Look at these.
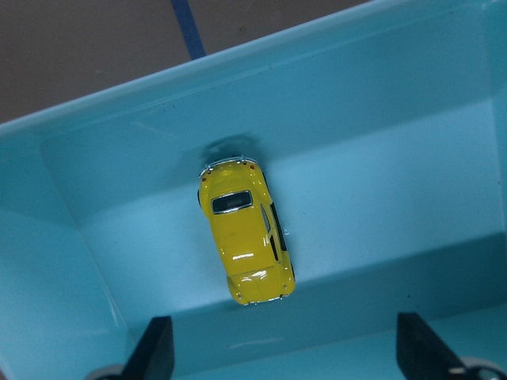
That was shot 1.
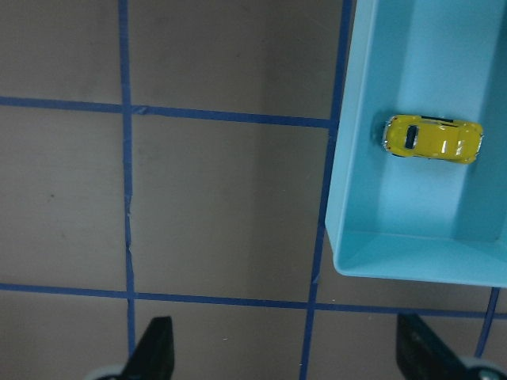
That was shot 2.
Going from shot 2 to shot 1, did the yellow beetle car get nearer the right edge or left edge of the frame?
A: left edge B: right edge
A
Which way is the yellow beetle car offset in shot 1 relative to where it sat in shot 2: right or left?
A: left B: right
A
